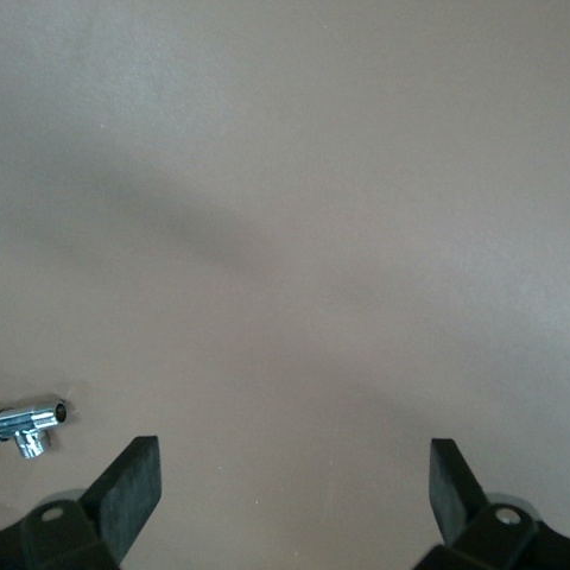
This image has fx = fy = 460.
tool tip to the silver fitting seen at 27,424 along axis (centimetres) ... 16
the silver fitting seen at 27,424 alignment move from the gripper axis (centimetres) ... 21 left / 5 down
